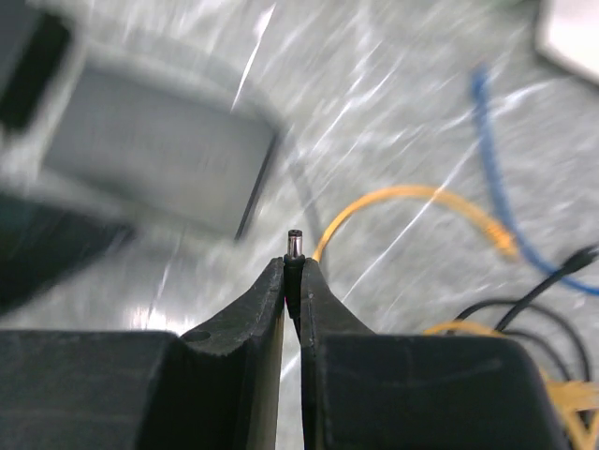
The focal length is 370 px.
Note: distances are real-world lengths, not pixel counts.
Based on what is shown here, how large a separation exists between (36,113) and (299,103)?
218 millimetres

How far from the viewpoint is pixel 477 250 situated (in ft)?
1.028

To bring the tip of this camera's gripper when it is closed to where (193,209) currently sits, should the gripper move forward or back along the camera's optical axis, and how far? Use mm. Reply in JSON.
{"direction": "forward", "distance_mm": 129}

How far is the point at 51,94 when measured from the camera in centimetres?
30.5

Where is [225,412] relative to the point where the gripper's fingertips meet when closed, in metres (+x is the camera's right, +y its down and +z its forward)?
(-0.006, 0.009, -0.096)

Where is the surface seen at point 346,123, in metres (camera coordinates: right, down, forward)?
(0.034, -0.086, 0.317)

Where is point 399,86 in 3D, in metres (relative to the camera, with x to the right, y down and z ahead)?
(0.081, -0.120, 0.323)

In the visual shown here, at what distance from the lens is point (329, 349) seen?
33mm

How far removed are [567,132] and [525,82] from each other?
59mm

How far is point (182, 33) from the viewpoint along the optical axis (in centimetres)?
31.6

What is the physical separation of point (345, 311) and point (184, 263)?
9.21 inches

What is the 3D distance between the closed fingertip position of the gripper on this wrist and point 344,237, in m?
0.163

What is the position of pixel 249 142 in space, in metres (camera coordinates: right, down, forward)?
(-0.044, -0.062, 0.285)

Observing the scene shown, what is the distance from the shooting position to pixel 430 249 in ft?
1.021

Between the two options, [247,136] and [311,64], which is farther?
[311,64]

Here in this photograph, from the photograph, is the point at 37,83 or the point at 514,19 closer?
the point at 37,83

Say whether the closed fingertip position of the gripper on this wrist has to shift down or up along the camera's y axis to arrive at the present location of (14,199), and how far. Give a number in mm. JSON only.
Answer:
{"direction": "up", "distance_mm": 28}

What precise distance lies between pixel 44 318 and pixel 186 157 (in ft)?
0.559

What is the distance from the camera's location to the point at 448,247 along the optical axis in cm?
31.2

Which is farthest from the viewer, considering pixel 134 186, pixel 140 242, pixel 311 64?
pixel 311 64

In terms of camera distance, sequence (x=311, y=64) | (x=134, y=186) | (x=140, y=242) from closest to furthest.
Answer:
(x=134, y=186) → (x=140, y=242) → (x=311, y=64)

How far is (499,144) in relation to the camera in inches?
12.74

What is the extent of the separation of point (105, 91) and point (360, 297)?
26.0cm

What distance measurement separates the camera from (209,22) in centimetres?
31.9

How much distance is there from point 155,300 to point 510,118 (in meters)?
0.342

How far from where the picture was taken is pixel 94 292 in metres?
0.292
